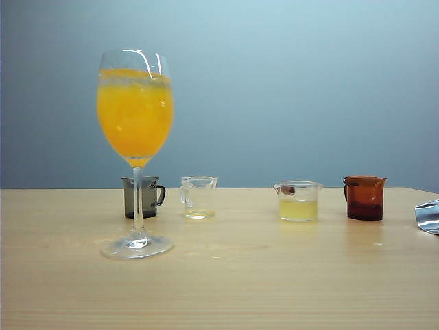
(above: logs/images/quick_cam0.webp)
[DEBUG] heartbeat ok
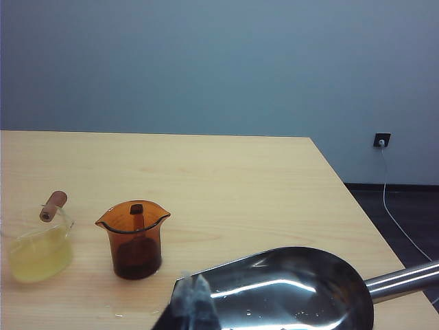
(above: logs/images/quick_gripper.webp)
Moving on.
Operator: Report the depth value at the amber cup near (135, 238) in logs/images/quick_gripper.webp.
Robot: ~12 inches.
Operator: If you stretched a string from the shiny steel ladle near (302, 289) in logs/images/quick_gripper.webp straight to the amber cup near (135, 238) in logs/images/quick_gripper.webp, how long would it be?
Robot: ~6 inches.
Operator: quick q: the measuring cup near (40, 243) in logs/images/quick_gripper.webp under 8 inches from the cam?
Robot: No.
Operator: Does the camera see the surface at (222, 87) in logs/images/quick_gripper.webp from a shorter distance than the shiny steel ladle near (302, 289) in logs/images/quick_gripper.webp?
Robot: No.
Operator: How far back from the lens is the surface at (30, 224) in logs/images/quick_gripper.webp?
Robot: ~16 inches.
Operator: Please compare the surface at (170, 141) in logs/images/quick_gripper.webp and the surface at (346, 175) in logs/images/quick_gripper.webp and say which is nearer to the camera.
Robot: The surface at (170, 141) in logs/images/quick_gripper.webp.
